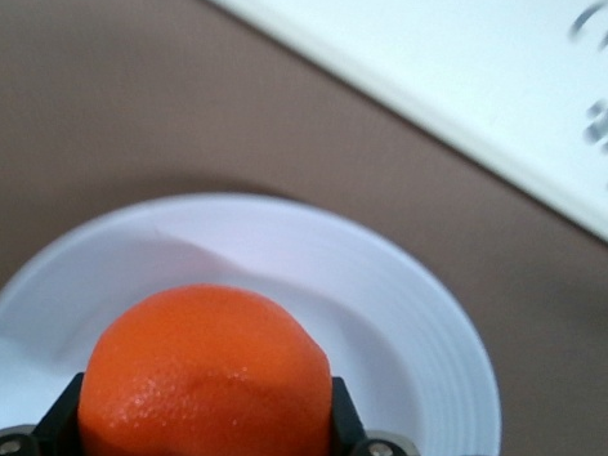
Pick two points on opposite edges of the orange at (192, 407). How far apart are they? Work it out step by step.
Real size ~ 6.5 cm
Endpoints: (79, 407), (330, 407)
Apparent size = 330 - 79 = 251 px
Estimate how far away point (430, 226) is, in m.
0.202
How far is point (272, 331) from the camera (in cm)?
13.3
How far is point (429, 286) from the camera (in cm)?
18.8
